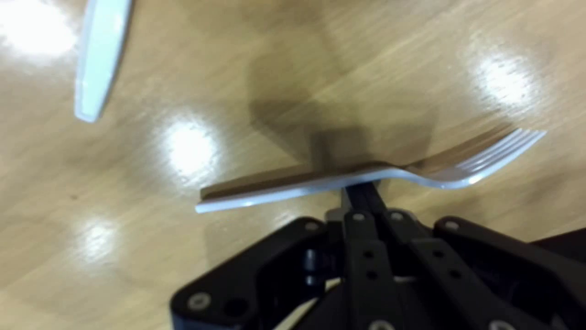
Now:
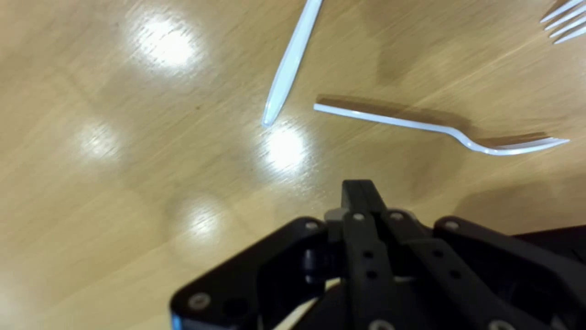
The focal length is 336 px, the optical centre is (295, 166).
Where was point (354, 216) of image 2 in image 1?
on the gripper
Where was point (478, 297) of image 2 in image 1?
on the gripper
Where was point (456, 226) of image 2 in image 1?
on the gripper
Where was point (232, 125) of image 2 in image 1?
[19, 117]
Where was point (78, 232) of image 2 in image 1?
out of view
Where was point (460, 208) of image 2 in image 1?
hidden
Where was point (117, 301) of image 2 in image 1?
out of view
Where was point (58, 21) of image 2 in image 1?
out of view
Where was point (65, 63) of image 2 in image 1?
out of view
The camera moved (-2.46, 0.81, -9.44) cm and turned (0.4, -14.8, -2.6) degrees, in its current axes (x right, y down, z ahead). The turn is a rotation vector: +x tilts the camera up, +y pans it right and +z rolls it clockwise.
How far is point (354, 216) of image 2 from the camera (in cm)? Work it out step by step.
In image 1: it moves with the camera, so can't triangulate
Depth ≈ 12.7 cm
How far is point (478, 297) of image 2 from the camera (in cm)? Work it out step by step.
In image 1: it moves with the camera, so can't triangulate
Depth ≈ 7.7 cm
